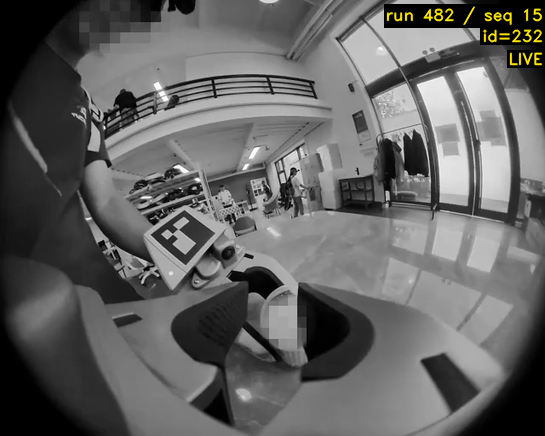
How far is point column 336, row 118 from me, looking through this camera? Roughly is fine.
about 2.4 m

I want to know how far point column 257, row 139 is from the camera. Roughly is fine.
about 3.7 m

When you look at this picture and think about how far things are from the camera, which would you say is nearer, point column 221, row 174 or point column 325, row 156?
point column 325, row 156

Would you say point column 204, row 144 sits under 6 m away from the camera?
yes

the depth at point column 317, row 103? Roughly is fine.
about 2.3 m

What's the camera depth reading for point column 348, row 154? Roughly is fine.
about 2.5 m

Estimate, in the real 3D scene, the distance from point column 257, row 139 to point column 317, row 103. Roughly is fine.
about 2.1 m

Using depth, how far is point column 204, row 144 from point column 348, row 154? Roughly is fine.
about 3.6 m

